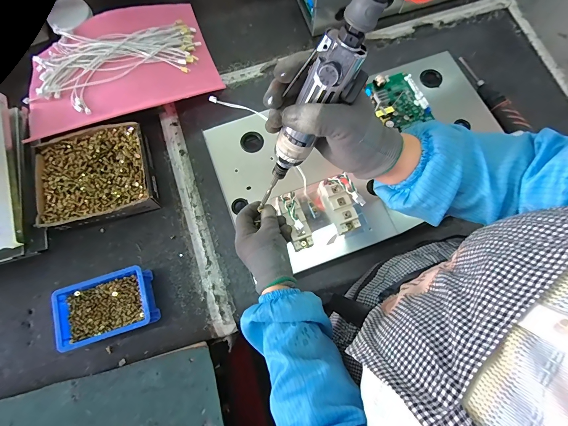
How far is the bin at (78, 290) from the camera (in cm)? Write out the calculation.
Endpoints: (53, 322), (153, 290)
True size ≈ 18.0 cm
Size in the image = √((153 − 53)² + (322 − 290)²) = 105 px
Focal length ≈ 290 px
Depth = focal length × true size / size in the image = 290 × 18.0 / 105 = 49.7 cm
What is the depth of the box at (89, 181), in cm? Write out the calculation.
Endpoints: (34, 186), (152, 163)
True size ≈ 23.0 cm
Size in the image = √((152 − 34)² + (186 − 163)²) = 120 px
Depth = focal length × true size / size in the image = 290 × 23.0 / 120 = 55.6 cm
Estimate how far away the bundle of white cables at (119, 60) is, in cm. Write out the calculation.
Endpoints: (32, 60), (201, 43)
True size ≈ 35.8 cm
Size in the image = √((201 − 32)² + (60 − 43)²) = 170 px
Depth = focal length × true size / size in the image = 290 × 35.8 / 170 = 61.1 cm
